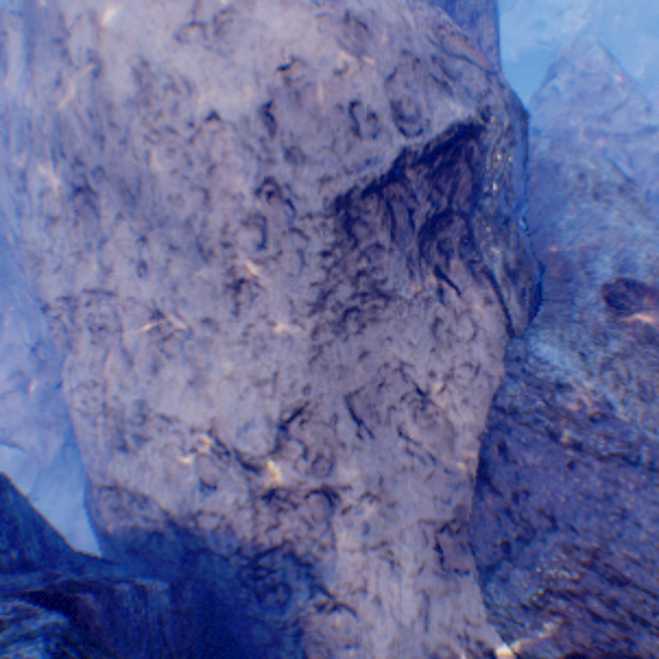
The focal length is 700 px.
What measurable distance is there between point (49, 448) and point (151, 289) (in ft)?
17.9

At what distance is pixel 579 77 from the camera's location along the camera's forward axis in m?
10.9

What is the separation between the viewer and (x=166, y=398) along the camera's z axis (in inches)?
202

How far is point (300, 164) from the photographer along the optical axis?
15.1ft

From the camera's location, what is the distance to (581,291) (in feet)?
17.0

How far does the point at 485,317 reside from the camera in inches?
193

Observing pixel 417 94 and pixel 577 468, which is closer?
pixel 577 468

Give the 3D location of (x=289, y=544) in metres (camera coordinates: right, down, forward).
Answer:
(-0.26, 1.53, 5.08)

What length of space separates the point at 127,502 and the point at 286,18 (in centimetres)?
369

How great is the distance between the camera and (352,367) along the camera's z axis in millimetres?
4905

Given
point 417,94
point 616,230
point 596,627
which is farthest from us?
point 616,230

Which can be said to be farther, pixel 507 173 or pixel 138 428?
pixel 138 428

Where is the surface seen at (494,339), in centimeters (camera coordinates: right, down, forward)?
(119, 7, 486)

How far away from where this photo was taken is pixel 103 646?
2.89 metres

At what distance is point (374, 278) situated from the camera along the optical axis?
480 cm

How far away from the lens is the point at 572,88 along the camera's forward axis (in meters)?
10.8

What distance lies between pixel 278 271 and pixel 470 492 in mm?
1993

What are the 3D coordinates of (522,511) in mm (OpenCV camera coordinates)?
(1261, 1175, 4407)

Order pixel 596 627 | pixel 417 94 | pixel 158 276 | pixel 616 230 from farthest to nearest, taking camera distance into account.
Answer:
1. pixel 616 230
2. pixel 158 276
3. pixel 417 94
4. pixel 596 627

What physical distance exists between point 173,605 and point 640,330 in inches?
144

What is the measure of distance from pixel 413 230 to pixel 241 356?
1483 millimetres

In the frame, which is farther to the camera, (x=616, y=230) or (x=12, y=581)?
(x=616, y=230)

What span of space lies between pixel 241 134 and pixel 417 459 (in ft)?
8.18
